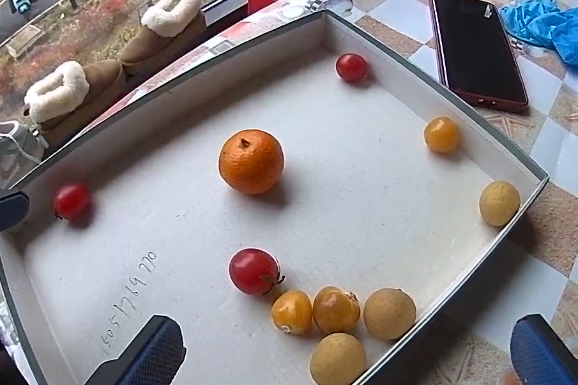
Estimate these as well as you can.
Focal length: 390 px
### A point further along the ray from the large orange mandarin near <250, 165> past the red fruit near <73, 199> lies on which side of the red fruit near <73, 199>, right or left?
left

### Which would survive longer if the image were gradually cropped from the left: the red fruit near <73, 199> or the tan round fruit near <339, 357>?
the tan round fruit

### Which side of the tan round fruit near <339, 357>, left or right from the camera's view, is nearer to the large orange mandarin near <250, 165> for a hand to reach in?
left

